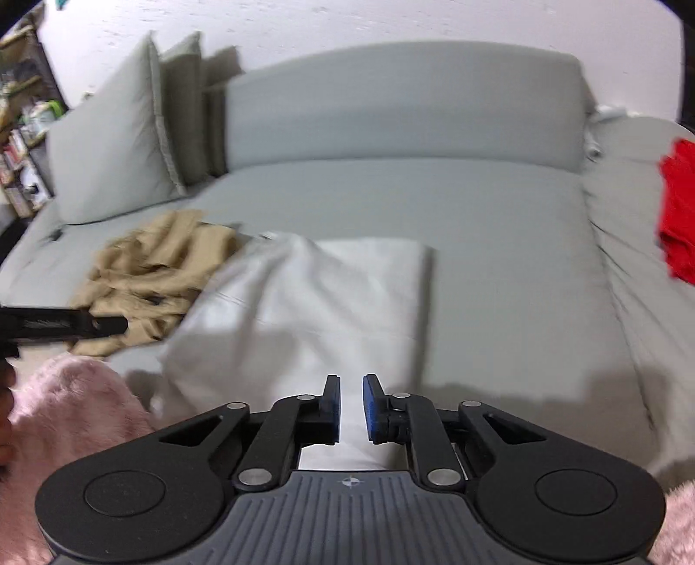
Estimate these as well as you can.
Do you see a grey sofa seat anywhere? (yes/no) Yes.
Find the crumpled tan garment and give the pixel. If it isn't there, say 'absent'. (152, 269)
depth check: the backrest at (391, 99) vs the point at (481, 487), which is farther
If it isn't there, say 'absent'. The backrest at (391, 99).
